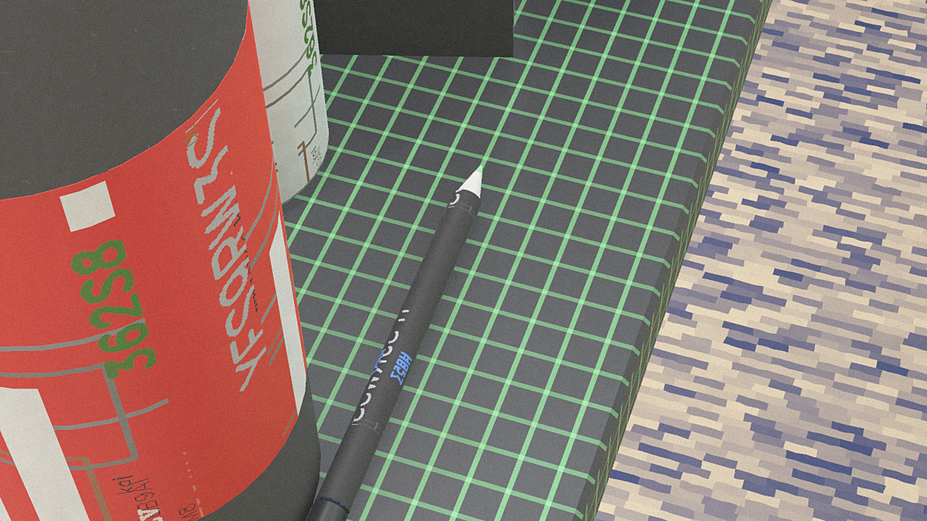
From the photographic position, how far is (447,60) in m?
0.508

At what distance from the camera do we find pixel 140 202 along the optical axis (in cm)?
28.0

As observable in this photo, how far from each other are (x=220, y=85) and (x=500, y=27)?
226 mm

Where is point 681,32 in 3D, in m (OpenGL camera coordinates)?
(0.070, 0.073, -0.514)

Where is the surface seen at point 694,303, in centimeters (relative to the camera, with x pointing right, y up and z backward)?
(23.4, -4.4, -162.4)

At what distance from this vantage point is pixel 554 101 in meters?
0.495

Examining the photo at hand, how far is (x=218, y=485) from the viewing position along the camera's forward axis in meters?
0.354

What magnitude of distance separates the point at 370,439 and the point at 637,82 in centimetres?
15.7

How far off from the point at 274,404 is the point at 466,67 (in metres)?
0.180

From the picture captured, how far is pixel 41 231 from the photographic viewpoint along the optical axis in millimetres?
274

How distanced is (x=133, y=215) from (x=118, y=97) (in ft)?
0.090

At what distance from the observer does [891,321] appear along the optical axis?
5.267 feet

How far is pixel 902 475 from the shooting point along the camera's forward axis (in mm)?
1493

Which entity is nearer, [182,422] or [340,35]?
[182,422]

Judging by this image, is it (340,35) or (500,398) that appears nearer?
(500,398)

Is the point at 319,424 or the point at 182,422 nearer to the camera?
the point at 182,422

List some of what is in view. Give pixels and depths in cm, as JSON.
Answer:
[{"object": "pen", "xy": [397, 356], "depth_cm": 42.4}]

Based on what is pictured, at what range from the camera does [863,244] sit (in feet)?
5.476
